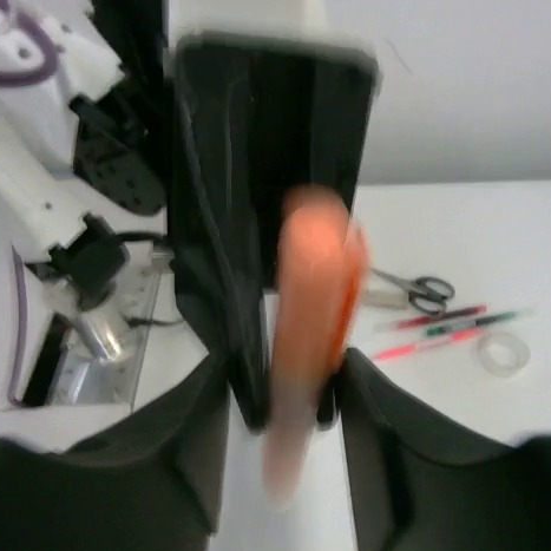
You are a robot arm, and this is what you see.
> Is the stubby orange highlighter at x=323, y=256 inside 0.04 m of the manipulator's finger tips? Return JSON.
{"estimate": false}
